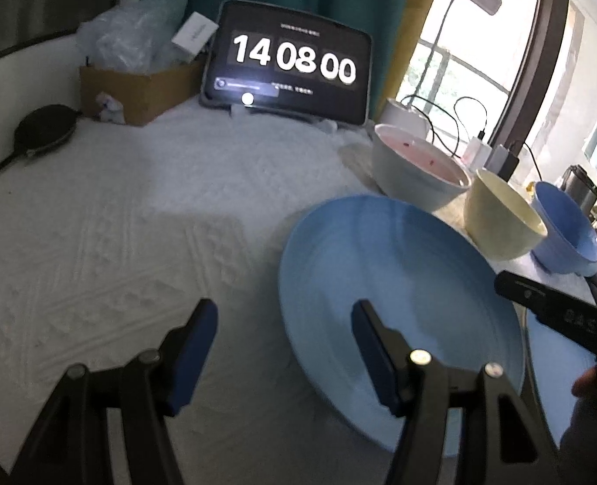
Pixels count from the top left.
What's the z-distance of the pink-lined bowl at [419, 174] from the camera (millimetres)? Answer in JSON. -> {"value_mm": 210}
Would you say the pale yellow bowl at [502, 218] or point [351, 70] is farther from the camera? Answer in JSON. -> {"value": "point [351, 70]"}
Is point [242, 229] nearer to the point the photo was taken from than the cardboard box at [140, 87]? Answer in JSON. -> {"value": true}
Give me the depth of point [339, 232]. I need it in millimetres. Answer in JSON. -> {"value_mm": 187}
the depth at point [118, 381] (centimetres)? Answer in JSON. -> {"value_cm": 6.1}
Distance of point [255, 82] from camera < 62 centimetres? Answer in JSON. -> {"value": true}
